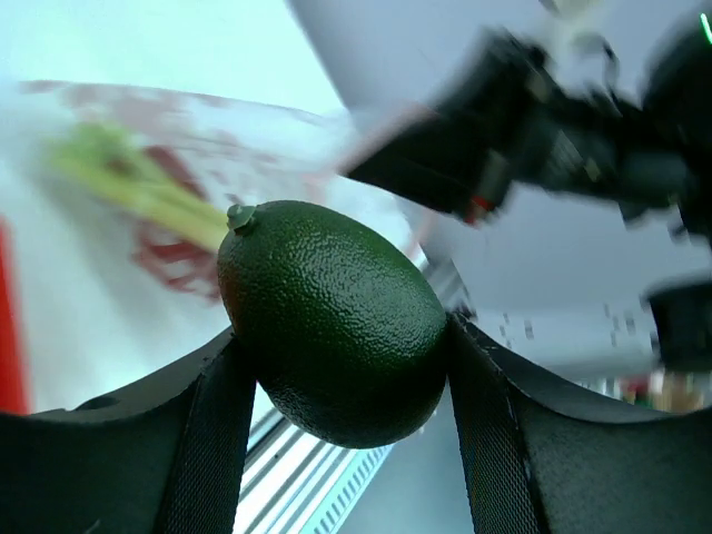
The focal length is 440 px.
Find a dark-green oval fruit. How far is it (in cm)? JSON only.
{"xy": [332, 320], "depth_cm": 10.5}
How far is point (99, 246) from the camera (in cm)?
39.2
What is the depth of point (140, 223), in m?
0.424
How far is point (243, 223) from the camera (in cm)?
11.5
